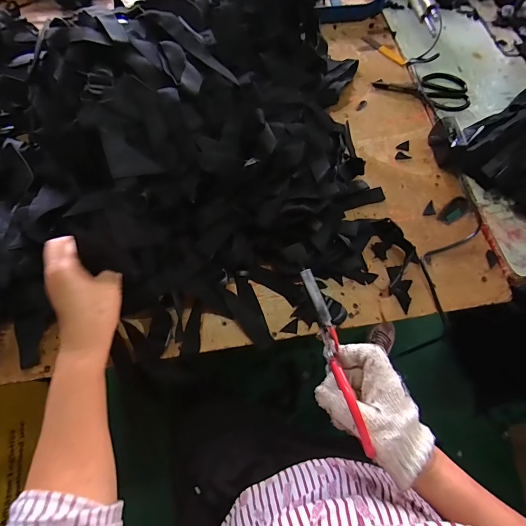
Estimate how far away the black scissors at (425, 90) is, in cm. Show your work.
Edges: (378, 80), (465, 109)
True span across the line of sight ≈ 17.4 cm
Span in the image = √((465 - 378)² + (109 - 80)²) = 92 px
Focal length ≈ 340 px
Depth = focal length × true span / span in the image = 340 × 17.4 / 92 = 64.3 cm
